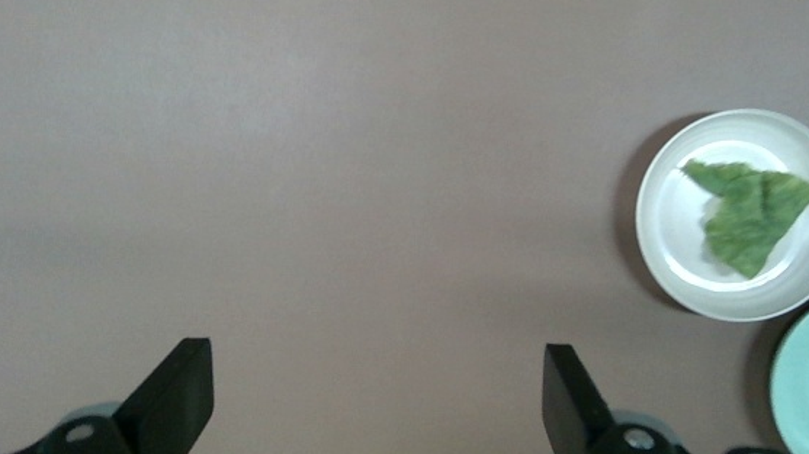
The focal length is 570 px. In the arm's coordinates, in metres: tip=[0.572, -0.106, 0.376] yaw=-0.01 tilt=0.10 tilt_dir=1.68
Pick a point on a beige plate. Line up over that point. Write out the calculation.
Beige plate: pixel (671, 240)
Where the gripper would land: (409, 226)
Offset right in the picture ≈ 0.249 m
Offset up in the picture ≈ -0.018 m
Picture right, in the arm's axes = (cos(yaw), sin(yaw)) = (cos(-0.01), sin(-0.01)) = (1.000, -0.010)
Picture up, in the arm's axes = (-sin(yaw), cos(yaw)) = (0.010, 1.000)
Move = offset right × picture right + offset up × picture up = 0.249 × (1.000, -0.010) + (-0.018) × (0.010, 1.000) = (0.249, -0.020) m
New position = tip + move = (0.572, -0.106) + (0.249, -0.020) = (0.821, -0.126) m
Length of the move = √(0.249² + (-0.020)²) = 0.250 m
Already lined up (within 0.02 m)? 0.250 ≥ 0.02, so no
